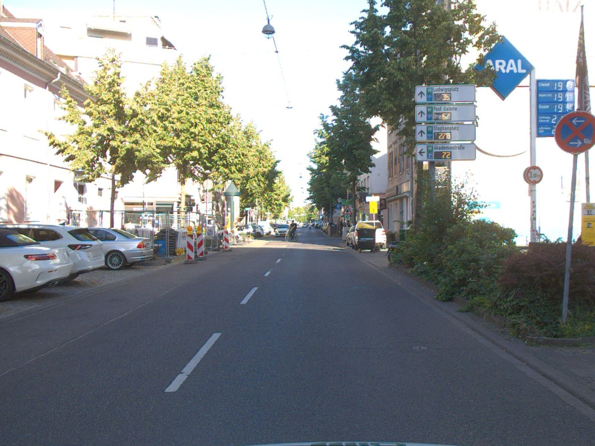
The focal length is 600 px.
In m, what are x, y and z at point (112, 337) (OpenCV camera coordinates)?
(-2.57, 1.51, 8.47)

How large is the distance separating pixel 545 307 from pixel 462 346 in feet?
5.20

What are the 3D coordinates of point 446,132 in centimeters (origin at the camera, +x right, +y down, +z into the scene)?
(451, -262, 1804)

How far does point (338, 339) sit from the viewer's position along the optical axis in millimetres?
8126

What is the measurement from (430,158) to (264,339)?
11.4 m

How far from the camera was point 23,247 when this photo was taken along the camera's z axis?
12.7 meters

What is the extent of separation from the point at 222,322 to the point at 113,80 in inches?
649

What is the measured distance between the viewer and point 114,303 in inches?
485

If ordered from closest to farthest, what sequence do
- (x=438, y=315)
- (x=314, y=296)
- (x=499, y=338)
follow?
(x=499, y=338)
(x=438, y=315)
(x=314, y=296)

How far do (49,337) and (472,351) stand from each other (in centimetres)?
584

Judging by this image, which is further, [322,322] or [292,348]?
[322,322]

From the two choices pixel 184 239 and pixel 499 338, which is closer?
pixel 499 338

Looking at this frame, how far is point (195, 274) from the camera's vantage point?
19025 millimetres

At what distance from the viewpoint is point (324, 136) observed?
148 ft

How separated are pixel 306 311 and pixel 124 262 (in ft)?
37.7

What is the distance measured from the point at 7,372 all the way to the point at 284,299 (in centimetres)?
637

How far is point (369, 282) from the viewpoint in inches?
624

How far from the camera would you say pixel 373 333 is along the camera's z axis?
8526mm

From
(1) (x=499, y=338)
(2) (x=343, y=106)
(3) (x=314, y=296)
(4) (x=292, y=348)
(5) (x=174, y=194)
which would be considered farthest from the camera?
(5) (x=174, y=194)

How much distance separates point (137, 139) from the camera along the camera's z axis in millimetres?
22860

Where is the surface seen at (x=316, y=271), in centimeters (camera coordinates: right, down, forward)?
(62, 152, 1972)

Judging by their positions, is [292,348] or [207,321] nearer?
[292,348]

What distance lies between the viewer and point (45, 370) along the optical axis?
22.3ft
